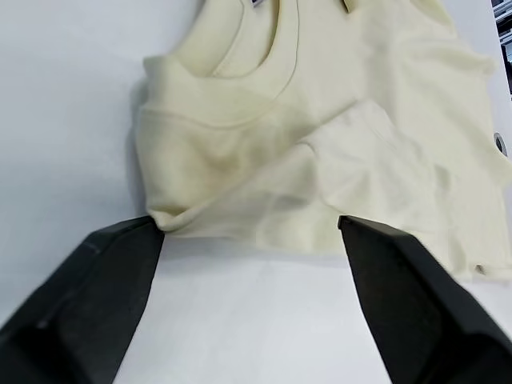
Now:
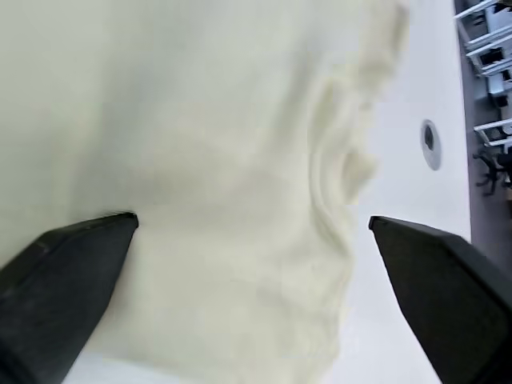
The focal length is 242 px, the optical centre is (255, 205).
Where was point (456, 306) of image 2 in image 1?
on the gripper
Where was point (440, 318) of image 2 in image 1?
on the gripper
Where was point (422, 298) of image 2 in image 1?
on the gripper
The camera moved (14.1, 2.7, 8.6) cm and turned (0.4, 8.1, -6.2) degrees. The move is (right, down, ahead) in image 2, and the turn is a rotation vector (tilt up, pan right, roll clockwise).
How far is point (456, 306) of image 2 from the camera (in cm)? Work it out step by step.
In image 1: it moves with the camera, so can't triangulate
Depth by eye ≈ 5.7 cm
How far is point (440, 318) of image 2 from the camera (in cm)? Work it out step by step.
In image 1: it moves with the camera, so can't triangulate
Depth by eye ≈ 6.2 cm
